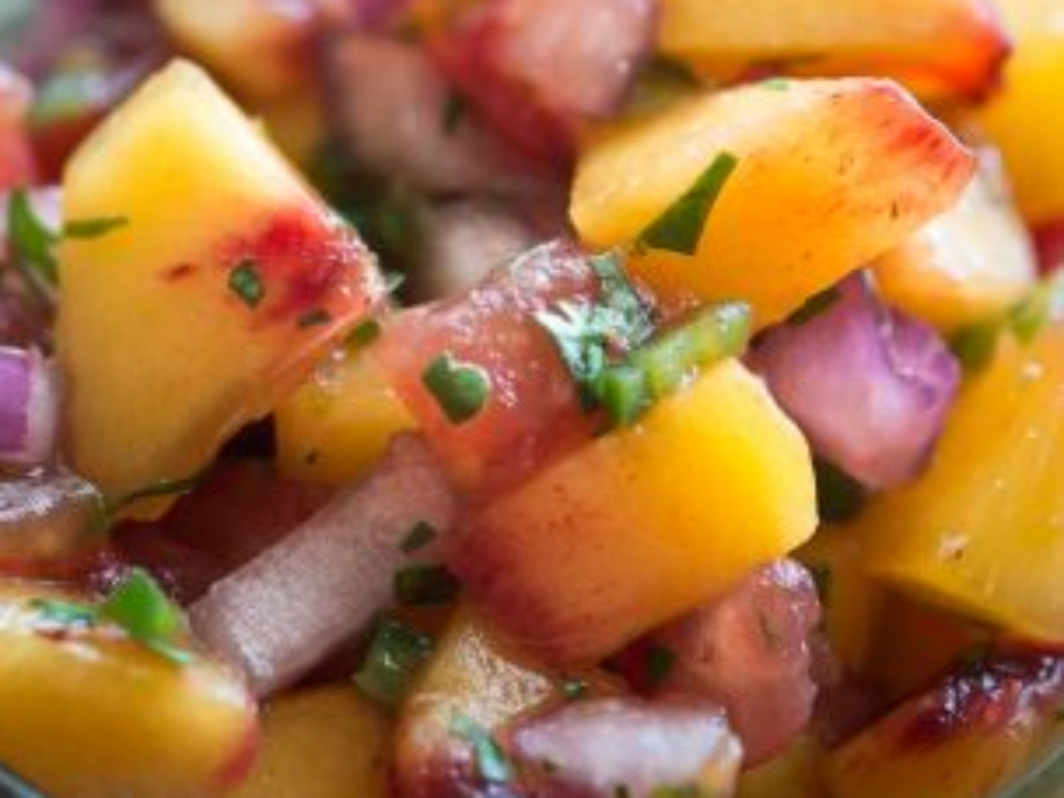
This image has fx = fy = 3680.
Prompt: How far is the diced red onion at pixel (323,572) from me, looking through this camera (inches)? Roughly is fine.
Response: ~7 in

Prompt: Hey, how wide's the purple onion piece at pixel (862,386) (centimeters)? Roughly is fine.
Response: ~1 cm

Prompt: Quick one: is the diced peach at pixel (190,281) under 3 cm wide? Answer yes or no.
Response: yes

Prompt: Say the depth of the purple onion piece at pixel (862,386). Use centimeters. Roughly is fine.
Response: ~20 cm

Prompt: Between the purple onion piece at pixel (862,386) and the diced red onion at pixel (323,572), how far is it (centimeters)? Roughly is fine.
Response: ~3 cm

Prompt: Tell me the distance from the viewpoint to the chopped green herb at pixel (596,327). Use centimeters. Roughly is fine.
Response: ~19 cm

